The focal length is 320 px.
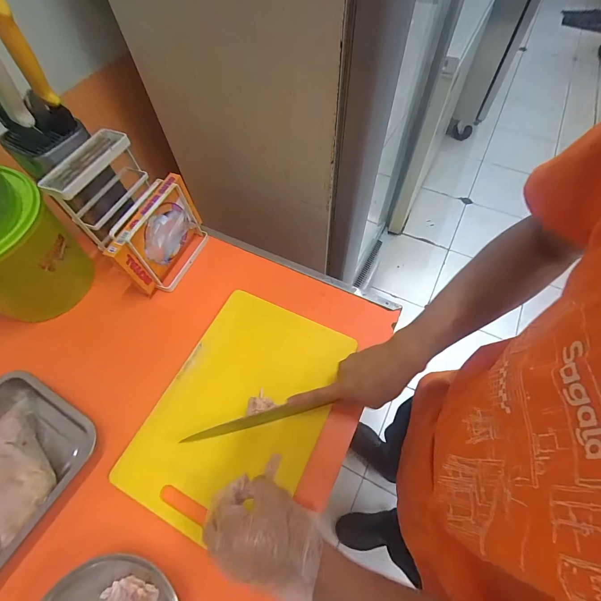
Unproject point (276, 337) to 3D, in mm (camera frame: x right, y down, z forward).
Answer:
(-41, 62, 530)

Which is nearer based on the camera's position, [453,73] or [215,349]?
[215,349]

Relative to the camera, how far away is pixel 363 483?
1.178 m

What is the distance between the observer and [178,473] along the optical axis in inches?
18.02

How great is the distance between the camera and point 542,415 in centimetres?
24.0

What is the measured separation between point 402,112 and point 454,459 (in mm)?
1080

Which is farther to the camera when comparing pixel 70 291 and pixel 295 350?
pixel 70 291

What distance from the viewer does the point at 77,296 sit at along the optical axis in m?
0.625

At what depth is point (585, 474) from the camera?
0.198 metres

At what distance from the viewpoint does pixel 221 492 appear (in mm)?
387

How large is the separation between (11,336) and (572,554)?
79.9 cm

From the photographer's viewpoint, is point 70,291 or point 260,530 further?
point 70,291

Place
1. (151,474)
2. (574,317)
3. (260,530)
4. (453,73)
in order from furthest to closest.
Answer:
(453,73), (151,474), (260,530), (574,317)

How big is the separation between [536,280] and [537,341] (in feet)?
0.547

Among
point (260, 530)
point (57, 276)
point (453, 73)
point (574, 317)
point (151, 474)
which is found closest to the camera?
point (574, 317)

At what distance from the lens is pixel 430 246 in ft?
5.689

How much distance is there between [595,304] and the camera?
0.682ft

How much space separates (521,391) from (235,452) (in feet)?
1.276

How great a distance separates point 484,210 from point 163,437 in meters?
2.088

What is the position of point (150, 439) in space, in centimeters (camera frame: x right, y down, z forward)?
(-22.6, 20.9, 47.5)

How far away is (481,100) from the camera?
205.7cm

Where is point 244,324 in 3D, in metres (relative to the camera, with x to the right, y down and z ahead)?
(-0.094, 0.040, 0.531)

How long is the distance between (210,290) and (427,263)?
1344 mm
